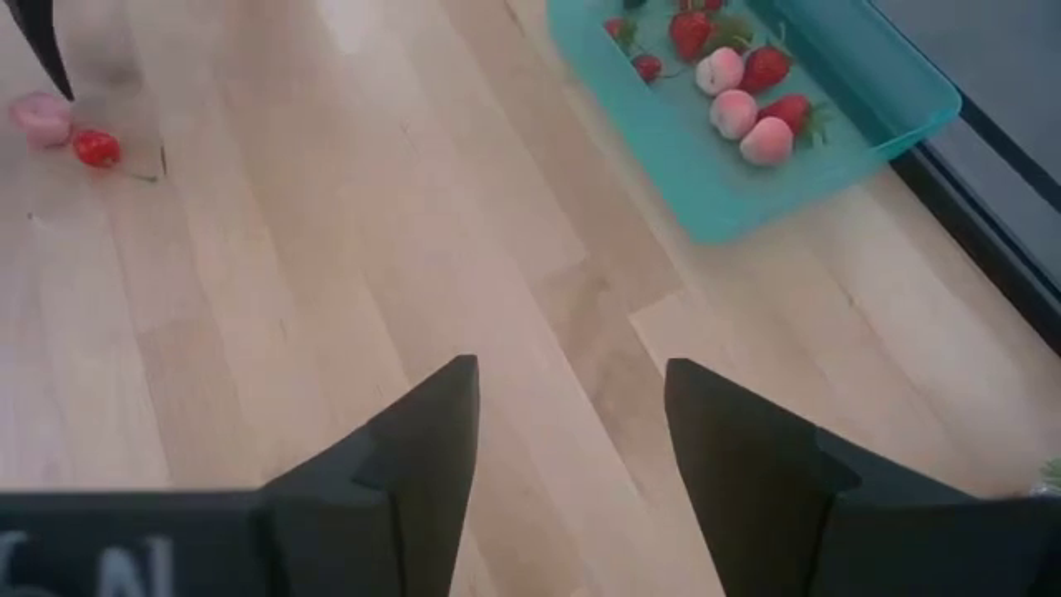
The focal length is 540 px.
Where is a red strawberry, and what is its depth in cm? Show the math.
Position in the image: (768, 63)
Opposite edges: (746, 62), (782, 80)
Apparent size = √((782 − 746)² + (80 − 62)²) = 40 px
Physical size ≈ 3.0 cm
Depth = focal length × physical size / apparent size = 540 × 3.0 / 40 = 40.5 cm
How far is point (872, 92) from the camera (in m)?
0.391
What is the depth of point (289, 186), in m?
0.374
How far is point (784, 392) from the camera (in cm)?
33.3
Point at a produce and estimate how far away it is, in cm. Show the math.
Position in the image: (768, 141)
Opposite edges: (752, 128), (783, 159)
Apparent size = √((783 − 752)² + (159 − 128)²) = 44 px
Physical size ≈ 3.2 cm
Depth = focal length × physical size / apparent size = 540 × 3.2 / 44 = 39.3 cm
